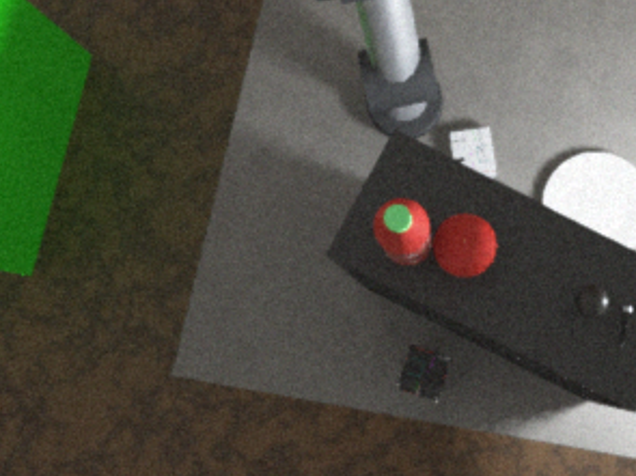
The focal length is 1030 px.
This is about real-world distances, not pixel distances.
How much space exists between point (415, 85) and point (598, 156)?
1.309ft

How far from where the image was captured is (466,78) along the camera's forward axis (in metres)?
1.93

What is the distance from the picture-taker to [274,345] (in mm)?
1913

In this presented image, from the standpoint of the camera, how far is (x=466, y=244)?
50.30 inches

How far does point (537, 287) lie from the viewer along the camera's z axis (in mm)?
1332

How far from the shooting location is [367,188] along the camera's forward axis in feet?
4.53

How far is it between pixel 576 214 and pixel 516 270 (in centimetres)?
57.2

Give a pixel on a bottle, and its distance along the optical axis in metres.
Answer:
(404, 231), 1.182 metres

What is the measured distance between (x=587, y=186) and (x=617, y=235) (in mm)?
108

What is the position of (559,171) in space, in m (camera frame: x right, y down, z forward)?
(0.440, -0.121, 1.859)

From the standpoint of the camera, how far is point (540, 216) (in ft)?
4.41

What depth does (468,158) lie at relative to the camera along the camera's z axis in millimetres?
1878

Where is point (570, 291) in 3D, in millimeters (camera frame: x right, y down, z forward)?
(327, 73, 1325)

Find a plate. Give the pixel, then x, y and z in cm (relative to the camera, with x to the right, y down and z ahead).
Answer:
(602,197), at (52.2, -7.3, 185.9)

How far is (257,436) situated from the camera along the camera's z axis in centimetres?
262.6

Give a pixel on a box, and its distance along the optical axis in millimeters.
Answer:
(475, 149), 1879 millimeters
